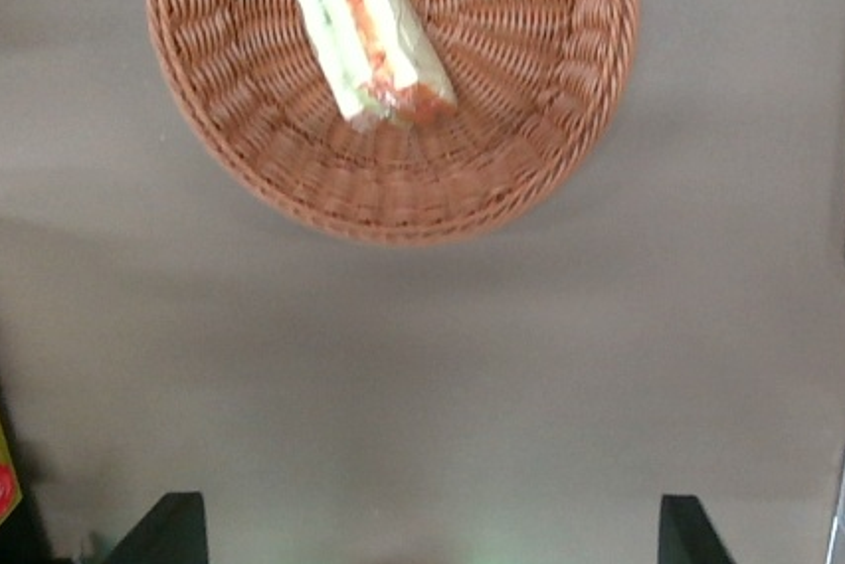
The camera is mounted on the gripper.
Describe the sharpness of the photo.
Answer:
Slightly soft and grainy.
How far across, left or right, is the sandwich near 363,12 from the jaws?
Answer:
Left: 58 mm.
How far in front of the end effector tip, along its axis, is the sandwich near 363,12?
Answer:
280 mm.
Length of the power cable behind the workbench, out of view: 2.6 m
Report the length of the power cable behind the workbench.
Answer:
The power cable behind the workbench is 2.6 m long.
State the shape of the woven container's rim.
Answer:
The rim is round.
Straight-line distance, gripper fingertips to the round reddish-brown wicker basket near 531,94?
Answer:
389 mm.
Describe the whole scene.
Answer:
A round reddish-brown wicker basket holding a wrapped sandwich sits on a plain grey surface, cut off by the top of the photo. Two dark gripper fingertips show at the bottom edge, and part of a yellow and red item is visible at the left edge.
